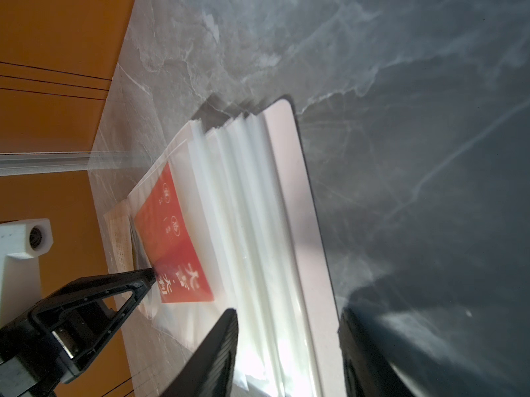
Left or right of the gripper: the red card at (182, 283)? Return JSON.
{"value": "left"}
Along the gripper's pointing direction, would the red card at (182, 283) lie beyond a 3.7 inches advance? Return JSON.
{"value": false}
